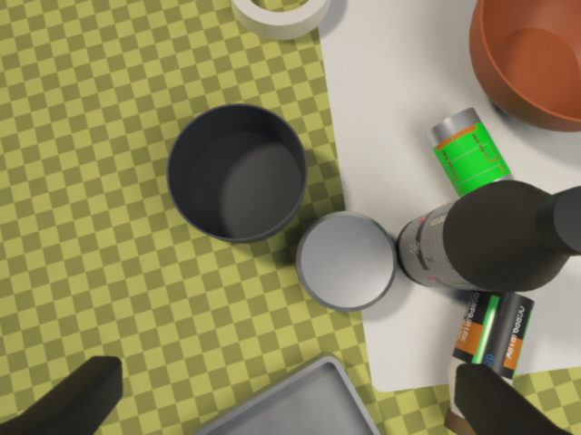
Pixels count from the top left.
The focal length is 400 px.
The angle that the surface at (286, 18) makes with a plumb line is 90°.
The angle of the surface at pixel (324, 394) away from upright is 90°.
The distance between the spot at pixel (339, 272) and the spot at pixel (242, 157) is 14.3 cm.
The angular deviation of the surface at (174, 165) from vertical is 1°.
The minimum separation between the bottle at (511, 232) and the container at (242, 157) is 9.3 cm.
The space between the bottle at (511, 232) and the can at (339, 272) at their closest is 0.7 cm.
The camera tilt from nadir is 9°.
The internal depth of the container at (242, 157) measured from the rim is 5.4 cm.
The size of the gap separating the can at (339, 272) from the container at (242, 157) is 1.6 cm.
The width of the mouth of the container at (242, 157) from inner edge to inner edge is 11.2 cm.
